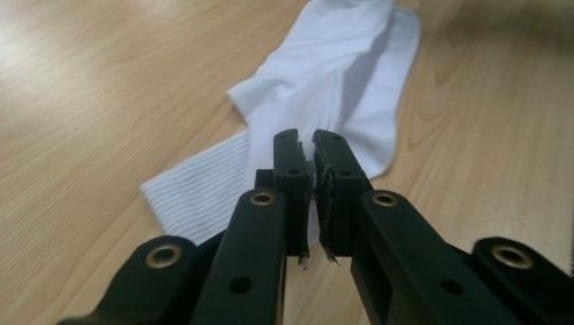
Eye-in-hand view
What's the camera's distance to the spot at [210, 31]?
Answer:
around 26.2 cm
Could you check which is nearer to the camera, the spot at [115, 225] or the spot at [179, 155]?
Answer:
the spot at [115, 225]
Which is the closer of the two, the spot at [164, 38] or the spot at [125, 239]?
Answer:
the spot at [125, 239]
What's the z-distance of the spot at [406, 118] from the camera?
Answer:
around 21.1 cm
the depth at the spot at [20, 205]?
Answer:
around 17.2 cm
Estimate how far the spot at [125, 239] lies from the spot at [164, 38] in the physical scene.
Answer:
around 17.9 cm
